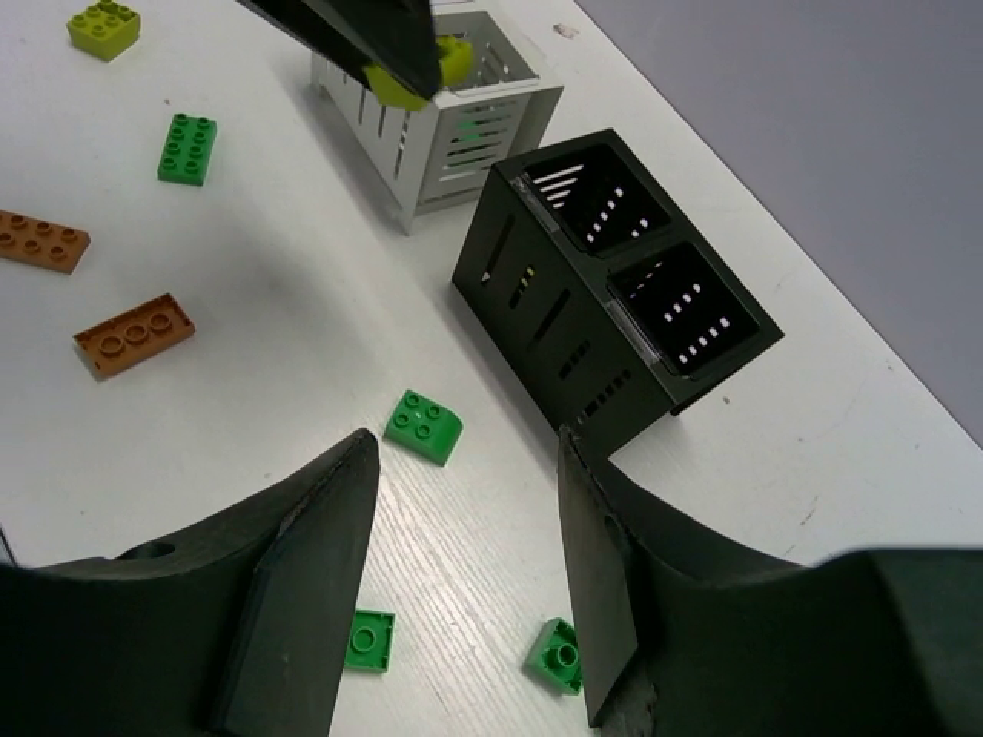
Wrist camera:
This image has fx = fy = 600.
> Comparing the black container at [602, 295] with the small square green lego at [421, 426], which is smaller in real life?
small square green lego
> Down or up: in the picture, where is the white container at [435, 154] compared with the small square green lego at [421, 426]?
up
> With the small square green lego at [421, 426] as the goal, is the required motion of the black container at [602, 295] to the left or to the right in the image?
left
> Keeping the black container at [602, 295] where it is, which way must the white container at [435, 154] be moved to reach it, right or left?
right
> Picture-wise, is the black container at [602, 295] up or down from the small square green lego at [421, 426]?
up
